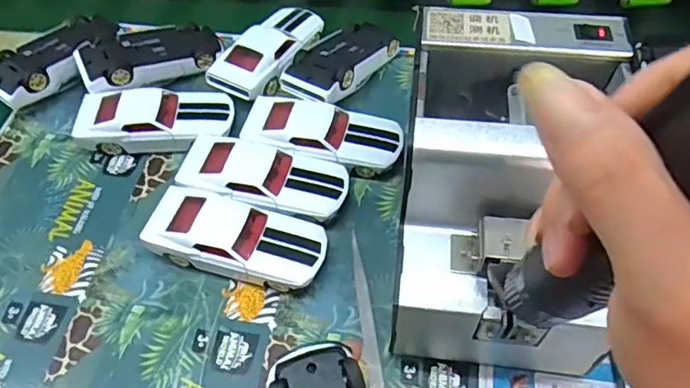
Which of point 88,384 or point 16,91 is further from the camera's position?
point 16,91

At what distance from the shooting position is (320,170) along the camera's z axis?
425 millimetres

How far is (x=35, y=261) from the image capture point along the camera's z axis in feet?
1.334

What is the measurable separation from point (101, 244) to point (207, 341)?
12.0 centimetres

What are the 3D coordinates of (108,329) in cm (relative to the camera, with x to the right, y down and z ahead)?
(-16.4, 9.4, 37.7)

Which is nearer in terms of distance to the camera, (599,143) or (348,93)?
(599,143)

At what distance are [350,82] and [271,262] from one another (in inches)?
6.99

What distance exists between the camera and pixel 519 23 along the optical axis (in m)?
0.326

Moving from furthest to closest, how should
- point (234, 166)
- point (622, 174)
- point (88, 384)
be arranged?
point (234, 166)
point (88, 384)
point (622, 174)

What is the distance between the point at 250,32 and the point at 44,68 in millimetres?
179

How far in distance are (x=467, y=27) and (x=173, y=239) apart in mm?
242

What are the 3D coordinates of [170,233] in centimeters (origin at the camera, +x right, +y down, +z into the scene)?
(-12.3, 2.8, 38.5)

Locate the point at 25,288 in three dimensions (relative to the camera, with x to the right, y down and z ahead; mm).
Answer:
(-231, 68, 393)

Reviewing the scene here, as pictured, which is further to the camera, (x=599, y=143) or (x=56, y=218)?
(x=56, y=218)

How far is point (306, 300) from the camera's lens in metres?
0.384

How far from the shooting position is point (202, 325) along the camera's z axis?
37.5 centimetres

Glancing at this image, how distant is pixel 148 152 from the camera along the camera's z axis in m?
0.456

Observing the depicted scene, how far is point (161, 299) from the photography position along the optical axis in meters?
0.388

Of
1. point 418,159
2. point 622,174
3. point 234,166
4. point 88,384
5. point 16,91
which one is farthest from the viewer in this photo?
point 16,91

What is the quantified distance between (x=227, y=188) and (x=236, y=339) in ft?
0.366

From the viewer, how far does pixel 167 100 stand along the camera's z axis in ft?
1.501

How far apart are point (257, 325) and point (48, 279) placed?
160 millimetres

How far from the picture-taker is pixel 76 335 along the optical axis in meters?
0.374
